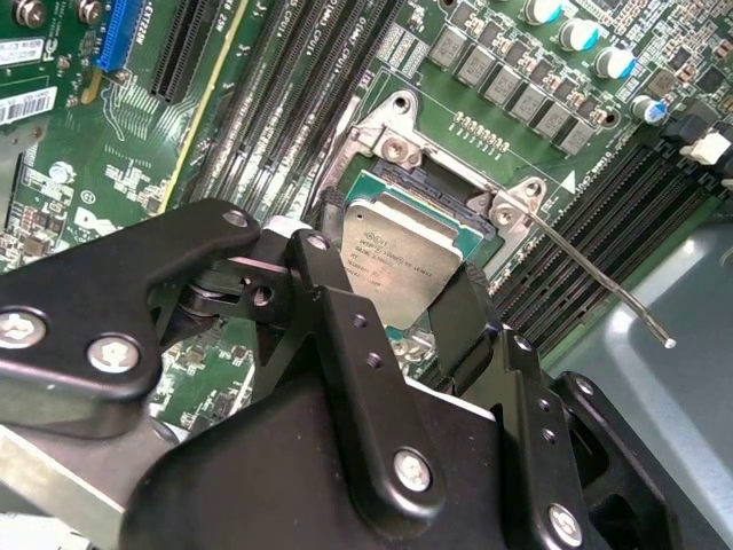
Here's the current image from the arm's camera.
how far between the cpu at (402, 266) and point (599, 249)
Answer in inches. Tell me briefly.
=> 3.2 inches or so.
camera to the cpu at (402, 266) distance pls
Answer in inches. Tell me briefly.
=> Roughly 5.9 inches.
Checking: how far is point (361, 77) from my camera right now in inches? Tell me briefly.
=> It's 5.7 inches away.
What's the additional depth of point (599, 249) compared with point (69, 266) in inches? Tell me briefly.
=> Around 4.0 inches deeper.
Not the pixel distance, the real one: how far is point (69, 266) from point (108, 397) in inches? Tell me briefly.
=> It comes to 1.0 inches.
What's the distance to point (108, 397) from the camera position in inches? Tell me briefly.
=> It's roughly 2.2 inches from the lens.
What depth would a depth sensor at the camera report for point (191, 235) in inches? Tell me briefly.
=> Approximately 3.6 inches.
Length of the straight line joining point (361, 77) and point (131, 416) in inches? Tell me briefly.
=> roughly 4.7 inches
